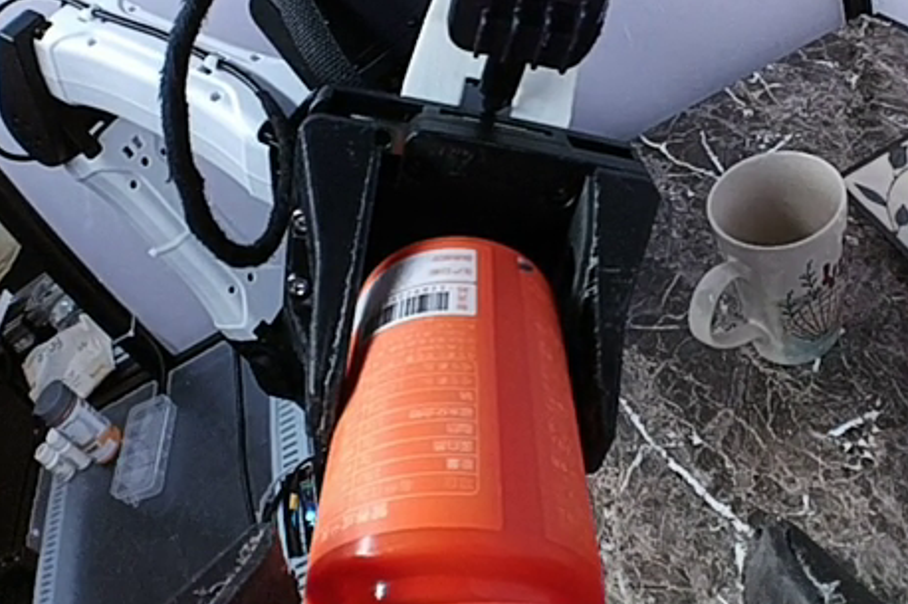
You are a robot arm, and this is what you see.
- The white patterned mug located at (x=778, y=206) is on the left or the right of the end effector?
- Measured against the claw, the white patterned mug located at (x=778, y=206) lies right.
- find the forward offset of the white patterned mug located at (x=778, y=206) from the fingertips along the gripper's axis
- The along-axis distance from the fingertips to the white patterned mug located at (x=778, y=206) works out to 35 cm.
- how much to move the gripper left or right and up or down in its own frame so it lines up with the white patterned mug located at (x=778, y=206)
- To line the gripper up with the white patterned mug located at (x=778, y=206) in its own frame, it should move 18 cm right and 10 cm down.
